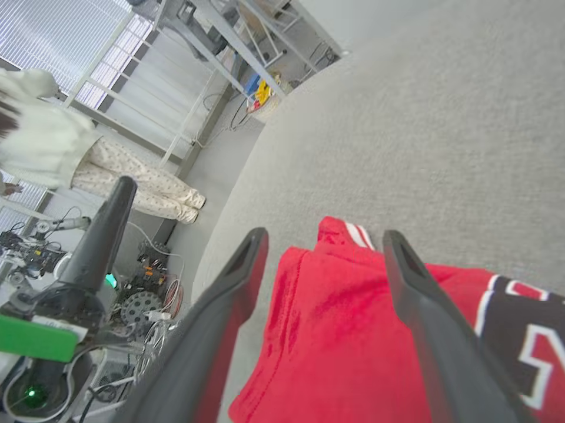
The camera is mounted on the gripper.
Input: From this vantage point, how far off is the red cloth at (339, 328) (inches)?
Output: 7.0 in.
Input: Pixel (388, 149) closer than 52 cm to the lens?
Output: Yep.
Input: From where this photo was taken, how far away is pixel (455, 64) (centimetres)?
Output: 23.5 cm.
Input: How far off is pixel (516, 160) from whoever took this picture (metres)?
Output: 0.159 m.
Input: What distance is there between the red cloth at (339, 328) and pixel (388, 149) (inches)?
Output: 6.4 in.
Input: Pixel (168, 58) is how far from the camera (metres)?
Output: 3.522 m.
